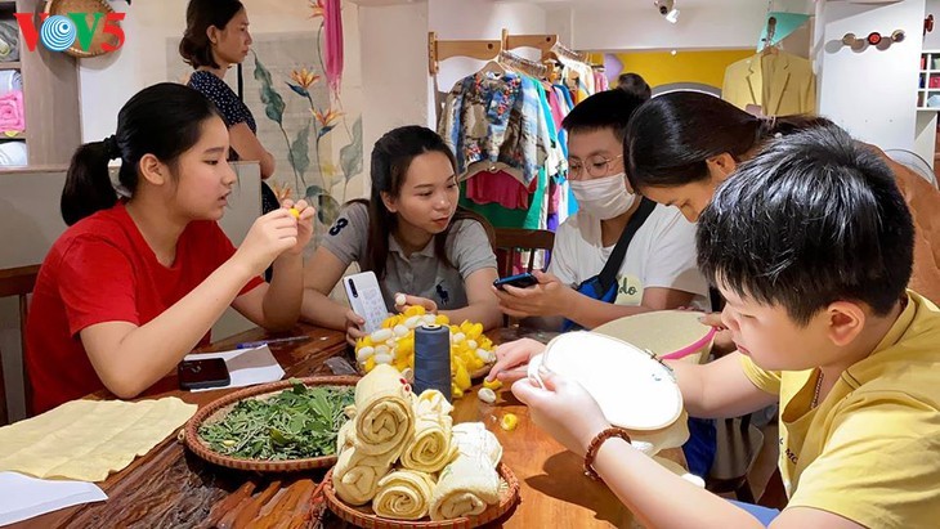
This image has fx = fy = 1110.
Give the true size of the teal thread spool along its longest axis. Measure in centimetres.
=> 12
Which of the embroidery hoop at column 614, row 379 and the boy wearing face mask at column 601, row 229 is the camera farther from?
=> boy wearing face mask
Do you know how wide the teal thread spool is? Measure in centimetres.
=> 6
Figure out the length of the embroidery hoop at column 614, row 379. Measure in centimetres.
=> 25
